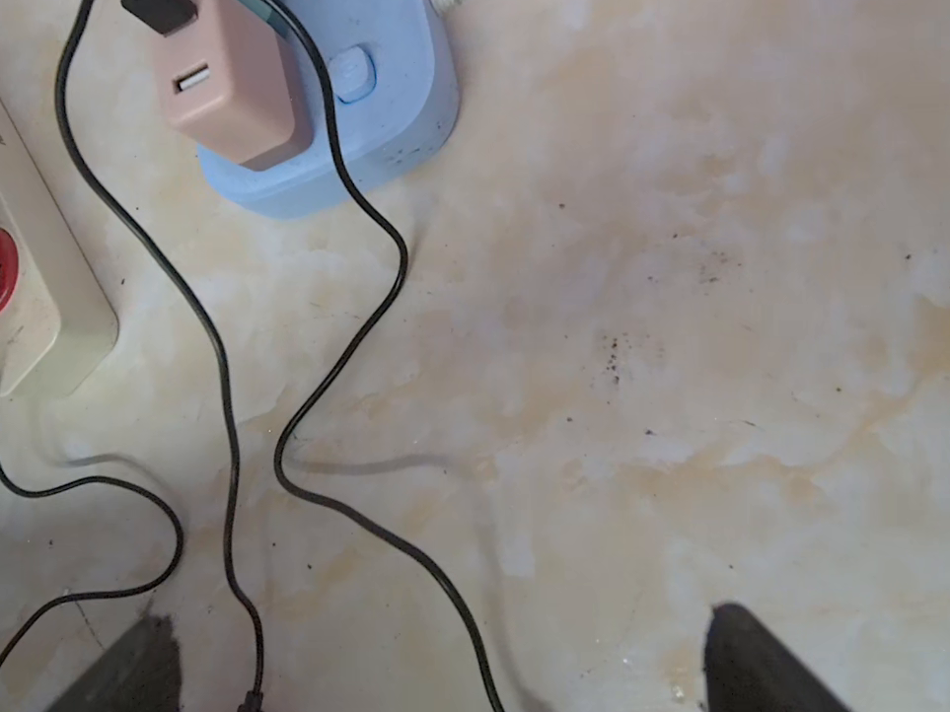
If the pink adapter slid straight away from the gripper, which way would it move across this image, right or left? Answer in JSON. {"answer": "left"}
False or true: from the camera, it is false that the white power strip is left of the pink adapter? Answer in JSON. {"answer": "false"}
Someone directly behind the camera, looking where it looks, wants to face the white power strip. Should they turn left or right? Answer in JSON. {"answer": "left"}
